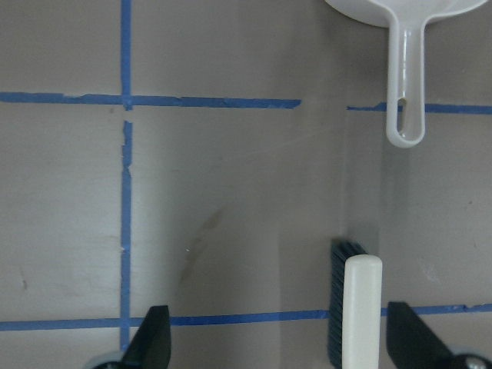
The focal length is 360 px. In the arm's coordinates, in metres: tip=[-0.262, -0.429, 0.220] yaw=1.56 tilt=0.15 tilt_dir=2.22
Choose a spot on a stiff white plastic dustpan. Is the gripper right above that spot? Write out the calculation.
Stiff white plastic dustpan: at (407, 80)
Going straight down, the gripper lands at: (236, 234)
Error right in the picture ≈ 0.153 m
Error up in the picture ≈ 0.148 m
Picture right, in the arm's axes = (cos(yaw), sin(yaw)) = (cos(1.56), sin(1.56)) = (0.011, 1.000)
Picture up, in the arm's axes = (-sin(yaw), cos(yaw)) = (-1.000, 0.011)
Move = error right · picture right + error up · picture up = 0.153 · (0.011, 1.000) + 0.148 · (-1.000, 0.011) = (-0.146, 0.155) m
Target = tip + move = (-0.262, -0.429) + (-0.146, 0.155) = (-0.408, -0.274) m
Length of the move = √((-0.146)² + 0.155²) = 0.213 m
Lined up (within 0.02 m)? 0.213 ≥ 0.02, so no
